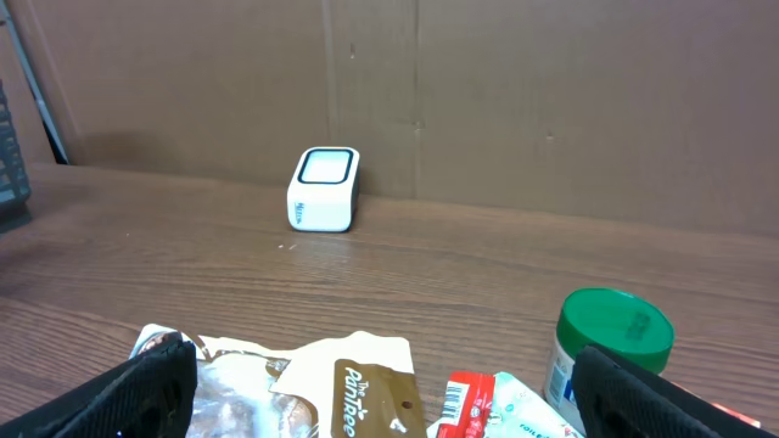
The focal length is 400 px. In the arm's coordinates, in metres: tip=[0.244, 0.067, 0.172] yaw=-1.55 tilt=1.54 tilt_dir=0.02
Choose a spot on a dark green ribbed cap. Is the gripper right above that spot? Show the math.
Dark green ribbed cap: at (610, 318)
Going straight down, the gripper lands: below the picture
Gap right in the picture ~ 0.145 m
Gap up in the picture ~ 0.131 m
Picture right, in the arm's axes = (cos(yaw), sin(yaw)) = (cos(-1.55), sin(-1.55)) = (0.021, -1.000)
Picture up, in the arm's axes = (-sin(yaw), cos(yaw)) = (1.000, 0.021)
Move = gap right * picture right + gap up * picture up = 0.145 * (0.021, -1.000) + 0.131 * (1.000, 0.021) = (0.134, -0.142) m
New position = tip + move = (0.244, 0.067) + (0.134, -0.142) = (0.378, -0.075) m
Distance to move = sqrt(0.134**2 + (-0.142)**2) = 0.195 m
Lined up (within 0.02 m)? 0.195 >= 0.02, so no
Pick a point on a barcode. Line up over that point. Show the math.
Barcode: at (455, 388)
Going straight down, the gripper lands: below the picture
Gap right in the picture ~ 0.046 m
Gap up in the picture ~ 0.122 m
Picture right, in the arm's axes = (cos(yaw), sin(yaw)) = (cos(-1.55), sin(-1.55)) = (0.021, -1.000)
Picture up, in the arm's axes = (-sin(yaw), cos(yaw)) = (1.000, 0.021)
Move = gap right * picture right + gap up * picture up = 0.046 * (0.021, -1.000) + 0.122 * (1.000, 0.021) = (0.123, -0.043) m
New position = tip + move = (0.244, 0.067) + (0.123, -0.043) = (0.367, 0.024) m
Distance to move = sqrt(0.123**2 + (-0.043)**2) = 0.130 m
Already lined up (within 0.02 m)? 0.130 >= 0.02, so no
